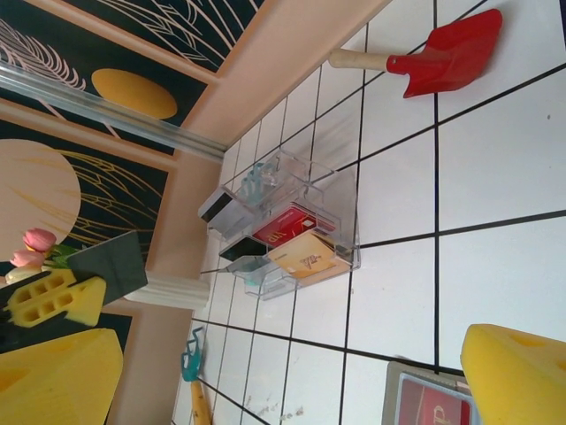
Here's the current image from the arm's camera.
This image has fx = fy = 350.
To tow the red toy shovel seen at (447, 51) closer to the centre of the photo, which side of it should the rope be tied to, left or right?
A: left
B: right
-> A: left
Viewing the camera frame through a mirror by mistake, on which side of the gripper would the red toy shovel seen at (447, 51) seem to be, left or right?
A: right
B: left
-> B: left
